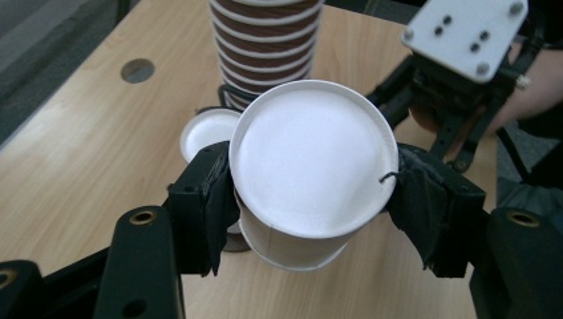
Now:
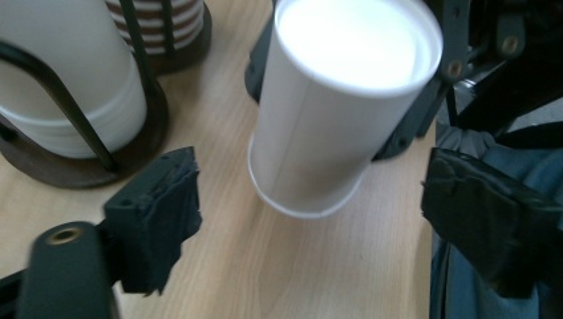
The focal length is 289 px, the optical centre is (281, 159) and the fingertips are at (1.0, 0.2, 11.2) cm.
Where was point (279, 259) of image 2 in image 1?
[364, 312]
